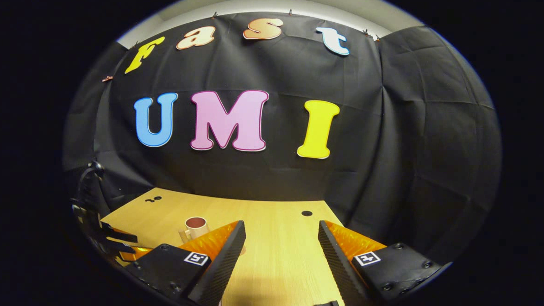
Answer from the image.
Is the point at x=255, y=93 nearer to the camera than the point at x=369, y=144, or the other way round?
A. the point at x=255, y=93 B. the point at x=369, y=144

A

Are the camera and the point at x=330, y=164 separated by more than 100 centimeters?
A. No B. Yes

A

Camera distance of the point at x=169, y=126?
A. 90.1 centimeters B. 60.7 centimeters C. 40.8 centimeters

B

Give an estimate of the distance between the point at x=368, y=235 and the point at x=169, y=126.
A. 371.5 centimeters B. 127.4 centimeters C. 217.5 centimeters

B

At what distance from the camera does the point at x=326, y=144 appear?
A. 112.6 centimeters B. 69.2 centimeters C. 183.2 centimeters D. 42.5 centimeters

B

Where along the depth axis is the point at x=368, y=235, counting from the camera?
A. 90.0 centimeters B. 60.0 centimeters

B

